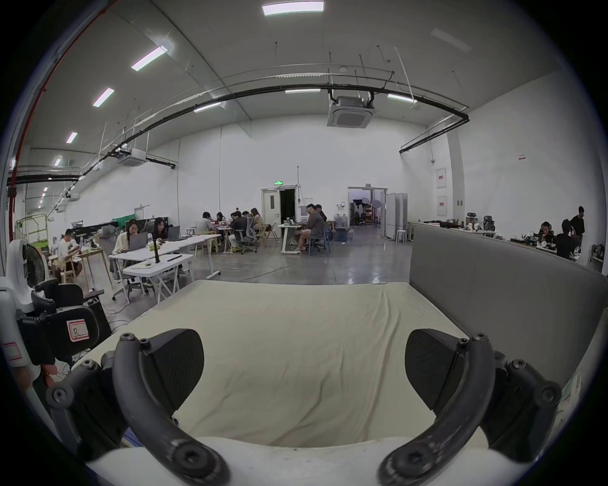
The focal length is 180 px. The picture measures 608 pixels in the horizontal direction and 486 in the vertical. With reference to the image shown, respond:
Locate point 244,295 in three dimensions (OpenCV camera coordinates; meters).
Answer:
(-0.450, 0.401, 1.280)

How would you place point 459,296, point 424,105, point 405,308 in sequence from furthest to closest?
point 424,105
point 405,308
point 459,296

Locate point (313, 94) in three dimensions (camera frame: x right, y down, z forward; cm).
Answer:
(31.1, -516.8, 484.9)

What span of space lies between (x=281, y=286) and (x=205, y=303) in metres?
0.633

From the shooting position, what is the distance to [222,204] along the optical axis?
7215 mm

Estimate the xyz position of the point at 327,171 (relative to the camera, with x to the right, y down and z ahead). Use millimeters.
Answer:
(958, -2894, 6824)

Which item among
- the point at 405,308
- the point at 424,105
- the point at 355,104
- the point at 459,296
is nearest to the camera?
the point at 459,296

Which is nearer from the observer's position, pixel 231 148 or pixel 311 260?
pixel 311 260

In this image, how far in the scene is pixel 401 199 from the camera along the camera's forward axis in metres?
5.828

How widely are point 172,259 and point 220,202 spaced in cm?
662.6

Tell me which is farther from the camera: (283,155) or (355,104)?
(283,155)

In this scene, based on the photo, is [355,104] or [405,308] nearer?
[405,308]

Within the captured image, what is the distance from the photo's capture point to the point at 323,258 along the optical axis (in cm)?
425.6

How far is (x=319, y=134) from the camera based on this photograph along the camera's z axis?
655.2 centimetres

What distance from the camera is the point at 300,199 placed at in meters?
7.067

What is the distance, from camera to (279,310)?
1.084 m

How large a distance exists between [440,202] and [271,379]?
8.598m

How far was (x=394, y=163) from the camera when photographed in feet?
21.636

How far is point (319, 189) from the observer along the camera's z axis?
22.861ft

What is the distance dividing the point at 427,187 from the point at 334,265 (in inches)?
254.19

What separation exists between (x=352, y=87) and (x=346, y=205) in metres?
4.752

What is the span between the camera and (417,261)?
1233 mm

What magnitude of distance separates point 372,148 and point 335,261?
216.84 inches
